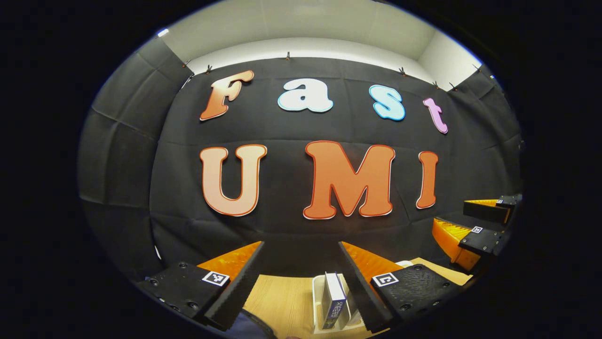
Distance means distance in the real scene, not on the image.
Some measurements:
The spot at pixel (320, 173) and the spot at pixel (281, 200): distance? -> 0.179 meters
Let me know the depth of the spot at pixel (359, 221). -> 0.527 meters
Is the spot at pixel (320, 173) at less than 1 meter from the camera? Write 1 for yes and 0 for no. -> 1
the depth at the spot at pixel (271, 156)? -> 0.544 meters
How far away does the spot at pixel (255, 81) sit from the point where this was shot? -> 0.579 meters
